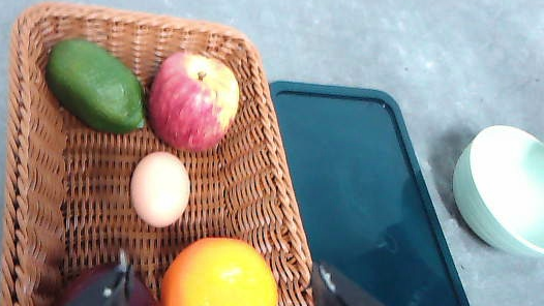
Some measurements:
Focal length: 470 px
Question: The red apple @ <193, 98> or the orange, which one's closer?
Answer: orange

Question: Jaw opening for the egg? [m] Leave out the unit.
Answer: 0.043

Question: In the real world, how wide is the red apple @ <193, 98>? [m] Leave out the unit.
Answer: 0.067

